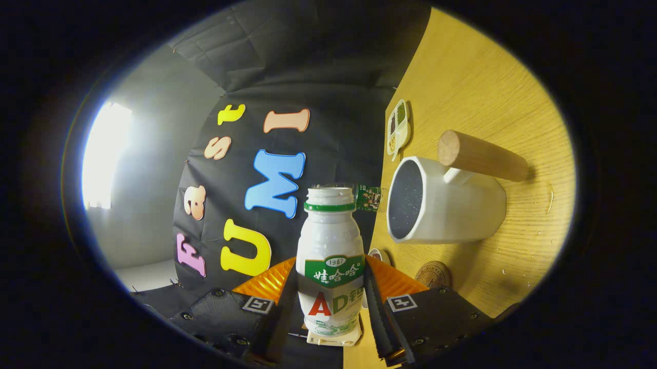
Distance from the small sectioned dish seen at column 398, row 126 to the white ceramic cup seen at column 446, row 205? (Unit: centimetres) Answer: 43.9
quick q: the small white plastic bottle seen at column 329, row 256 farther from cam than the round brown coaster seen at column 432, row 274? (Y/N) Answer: N.
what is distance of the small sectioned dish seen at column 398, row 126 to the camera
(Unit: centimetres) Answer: 44.3
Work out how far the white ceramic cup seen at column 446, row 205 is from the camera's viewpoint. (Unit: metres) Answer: 0.089
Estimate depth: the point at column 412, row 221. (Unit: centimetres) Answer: 10.0
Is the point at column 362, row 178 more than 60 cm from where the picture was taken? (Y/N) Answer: Y.
